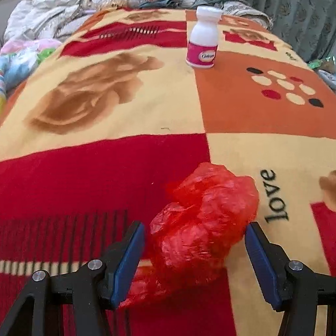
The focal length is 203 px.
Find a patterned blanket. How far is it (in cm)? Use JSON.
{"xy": [119, 101], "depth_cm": 23.2}
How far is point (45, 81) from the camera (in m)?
0.247
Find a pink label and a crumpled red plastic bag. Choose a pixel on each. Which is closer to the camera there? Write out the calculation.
Pink label: pixel (201, 55), depth ≈ 28.9 cm
Crumpled red plastic bag: pixel (204, 221), depth ≈ 10.5 cm
Comparison: 10.5 < 28.9
Closer to the camera: crumpled red plastic bag
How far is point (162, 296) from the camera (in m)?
0.121
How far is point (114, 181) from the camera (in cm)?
17.1
